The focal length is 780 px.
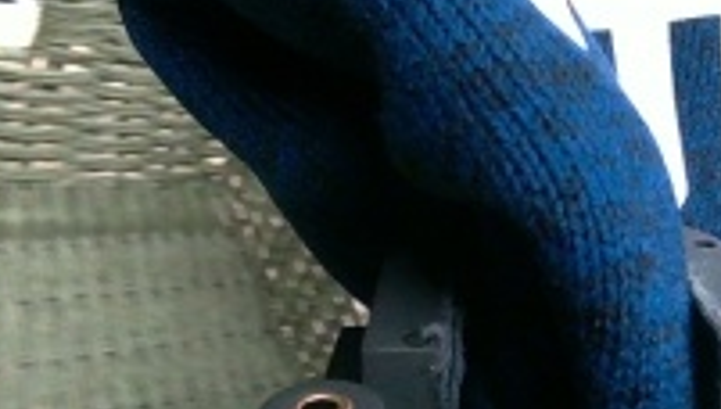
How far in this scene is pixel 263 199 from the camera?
35.2 cm

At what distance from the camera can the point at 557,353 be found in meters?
0.082

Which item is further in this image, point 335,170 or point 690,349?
point 335,170

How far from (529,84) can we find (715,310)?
0.099 feet

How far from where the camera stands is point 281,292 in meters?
0.347

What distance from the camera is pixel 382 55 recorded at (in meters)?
0.082

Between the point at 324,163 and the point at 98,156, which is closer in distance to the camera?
the point at 324,163

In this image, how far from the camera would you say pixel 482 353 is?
89 millimetres

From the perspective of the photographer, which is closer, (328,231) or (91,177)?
(328,231)

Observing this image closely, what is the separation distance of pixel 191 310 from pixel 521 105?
11.11 inches

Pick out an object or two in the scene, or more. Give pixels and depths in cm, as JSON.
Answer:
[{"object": "thick blue knit", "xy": [568, 274], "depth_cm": 7.4}]

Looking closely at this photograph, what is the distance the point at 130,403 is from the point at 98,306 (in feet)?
0.147

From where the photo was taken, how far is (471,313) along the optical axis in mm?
91

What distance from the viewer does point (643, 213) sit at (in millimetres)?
75

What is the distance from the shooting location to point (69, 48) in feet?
1.031

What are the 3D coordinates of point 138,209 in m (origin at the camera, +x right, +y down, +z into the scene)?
(-0.097, 0.003, 0.367)

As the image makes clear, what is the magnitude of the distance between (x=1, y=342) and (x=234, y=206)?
0.386 ft

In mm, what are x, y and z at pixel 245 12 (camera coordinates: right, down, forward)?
(-13, -22, 95)
